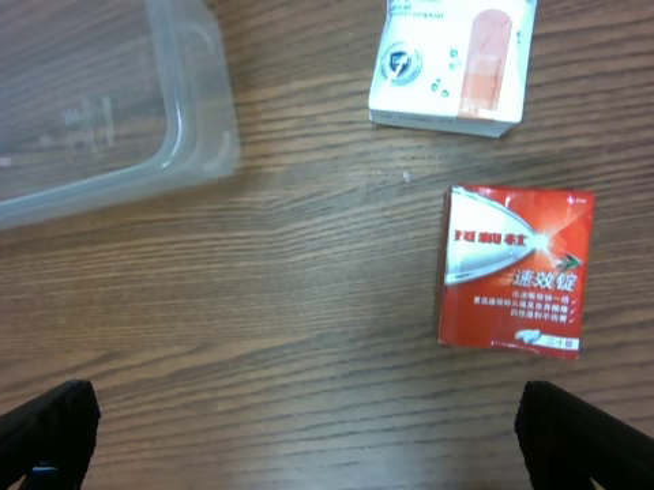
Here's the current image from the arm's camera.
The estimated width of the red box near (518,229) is 0.068 metres.
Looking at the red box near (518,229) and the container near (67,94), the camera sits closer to the red box.
